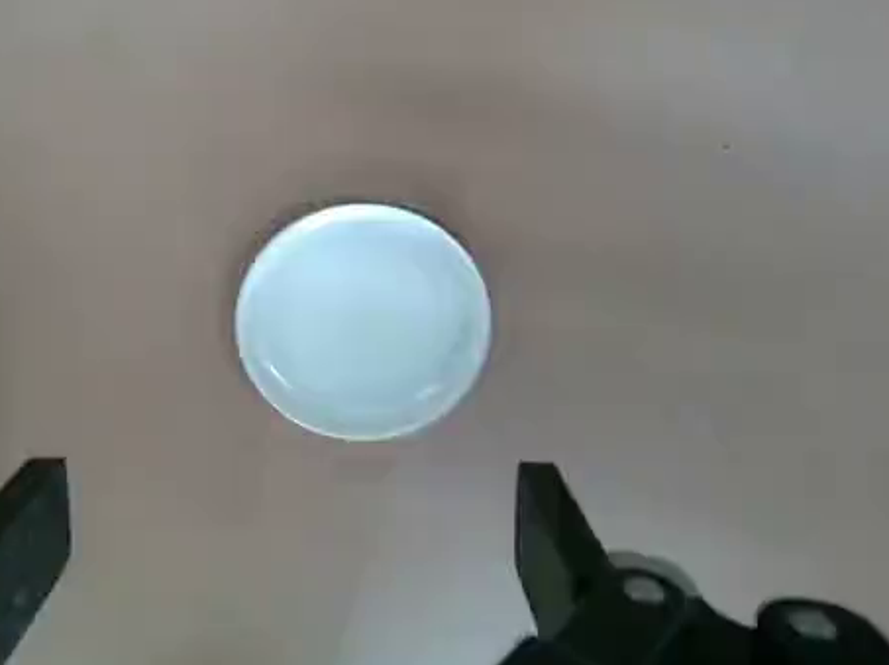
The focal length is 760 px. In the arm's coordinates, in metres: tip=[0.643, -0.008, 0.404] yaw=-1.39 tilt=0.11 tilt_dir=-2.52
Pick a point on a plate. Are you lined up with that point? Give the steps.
Plate: at (362, 322)
Going straight down, the gripper lands at: (308, 171)
Error right in the picture ≈ 0.038 m
Error up in the picture ≈ -0.114 m
Picture right, in the arm's axes = (cos(yaw), sin(yaw)) = (cos(-1.39), sin(-1.39)) = (0.180, -0.984)
Picture up, in the arm's axes = (-sin(yaw), cos(yaw)) = (0.984, 0.180)
Move = error right · picture right + error up · picture up = 0.038 · (0.180, -0.984) + (-0.114) · (0.984, 0.180) = (-0.105, -0.058) m
New position = tip + move = (0.643, -0.008) + (-0.105, -0.058) = (0.538, -0.066) m
Length of the move = √((-0.105)² + (-0.058)²) = 0.120 m
Lined up (within 0.02 m)? 0.120 ≥ 0.02, so no
